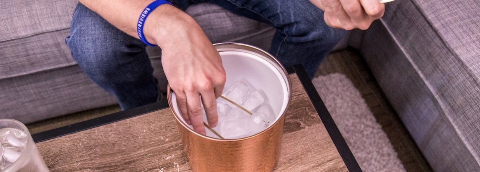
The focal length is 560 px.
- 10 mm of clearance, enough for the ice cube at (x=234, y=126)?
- No
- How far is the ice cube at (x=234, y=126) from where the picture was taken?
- 755 mm or so.
